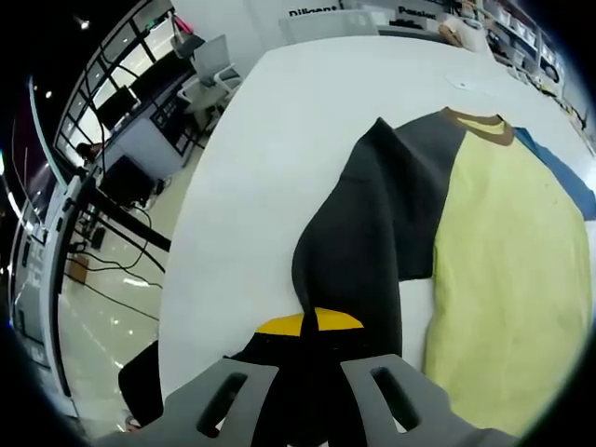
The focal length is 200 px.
**Is the spot at (179, 182) at a shallower depth than the dark sleeve at (358, 242)? Return a boolean.**
false

**what depth is the spot at (202, 99) at
Use cm.**
136.2 centimetres

**Looking at this photo, would you say the spot at (468, 187) is nearer to the camera than the spot at (174, 206)? Return a boolean.**
true

**Taking depth into account, what's the distance between the dark sleeve at (358, 242) and the spot at (174, 206) (cm)?**
172.5 centimetres

